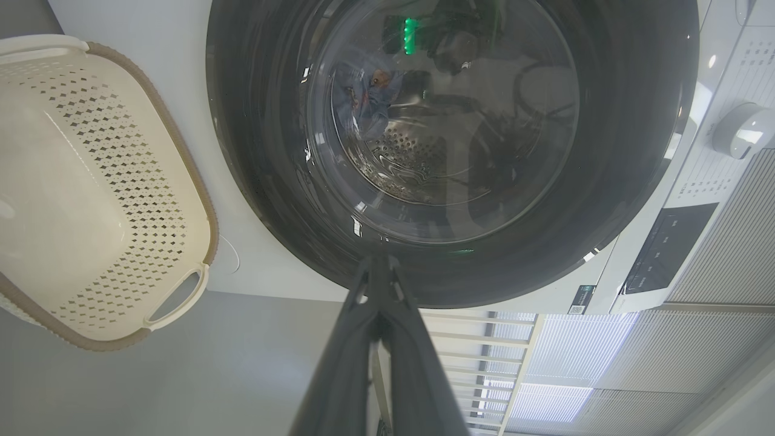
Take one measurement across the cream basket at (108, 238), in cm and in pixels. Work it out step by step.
True size ≈ 30.4 cm
Endpoints: (108, 48), (108, 349)
Size in the image = 349 − 48 = 301 px
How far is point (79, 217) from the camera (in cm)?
37.3
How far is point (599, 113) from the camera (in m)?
0.28
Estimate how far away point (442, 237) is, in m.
0.38
